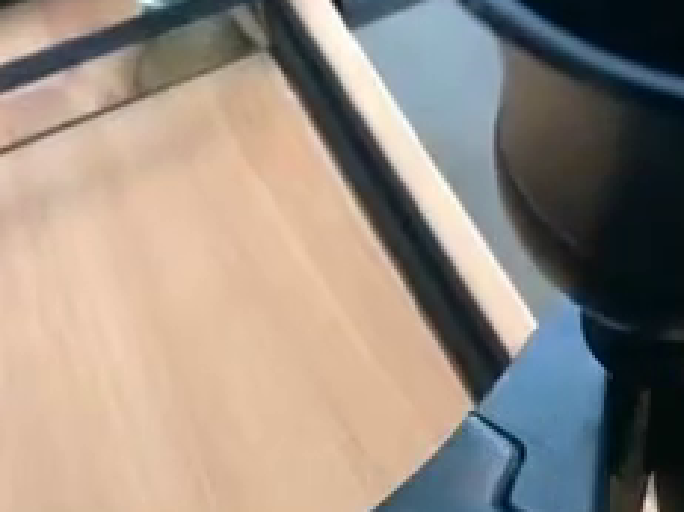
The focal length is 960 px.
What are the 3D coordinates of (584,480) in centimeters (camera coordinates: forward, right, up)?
(6.4, 1.6, -1.5)

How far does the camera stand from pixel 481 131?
5.062 ft

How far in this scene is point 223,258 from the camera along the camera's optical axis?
12.70 inches

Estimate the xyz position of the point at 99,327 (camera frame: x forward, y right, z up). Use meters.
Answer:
(0.317, -0.071, -0.021)

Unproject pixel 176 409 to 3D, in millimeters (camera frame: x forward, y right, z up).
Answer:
(300, -45, -44)

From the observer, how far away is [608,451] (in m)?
0.070

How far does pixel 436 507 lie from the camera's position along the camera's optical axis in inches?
2.46

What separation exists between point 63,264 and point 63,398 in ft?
0.148

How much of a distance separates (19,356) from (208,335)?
55mm

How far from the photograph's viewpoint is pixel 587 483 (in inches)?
2.50

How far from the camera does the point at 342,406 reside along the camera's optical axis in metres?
0.293

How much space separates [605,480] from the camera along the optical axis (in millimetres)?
65

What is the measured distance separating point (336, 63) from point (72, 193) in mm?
222

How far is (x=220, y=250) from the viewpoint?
32.5 centimetres

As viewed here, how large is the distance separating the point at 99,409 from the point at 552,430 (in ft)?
0.816

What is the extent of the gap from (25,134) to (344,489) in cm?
17.6

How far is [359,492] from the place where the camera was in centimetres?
27.9
